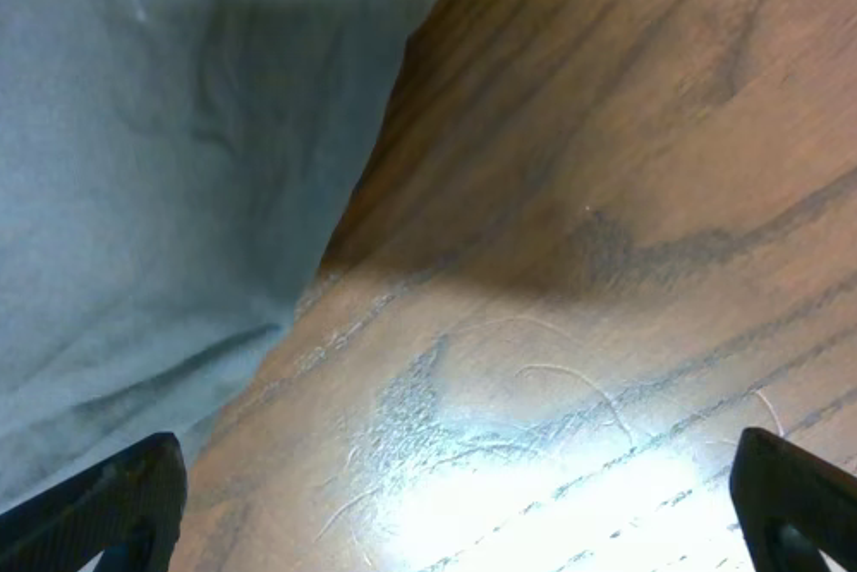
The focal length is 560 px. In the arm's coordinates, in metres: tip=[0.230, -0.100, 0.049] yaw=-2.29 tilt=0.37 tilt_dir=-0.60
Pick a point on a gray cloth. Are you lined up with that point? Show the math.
Gray cloth: at (146, 100)
Going straight down, the gripper lands at: (464, 383)
Error right in the image ≈ -0.088 m
Error up in the image ≈ 0.080 m
Image right, in the arm's axes = (cos(yaw), sin(yaw)) = (cos(-2.29), sin(-2.29)) = (-0.659, -0.752)
Image up, in the arm's axes = (-sin(yaw), cos(yaw)) = (0.752, -0.659)
Move = error right × image right + error up × image up = -0.088 × (-0.659, -0.752) + 0.080 × (0.752, -0.659) = (0.118, 0.013) m
New position = tip + move = (0.230, -0.100) + (0.118, 0.013) = (0.348, -0.087) m
Length of the move = √(0.118² + 0.013²) = 0.119 m
Lined up (within 0.02 m)? 0.119 ≥ 0.02, so no
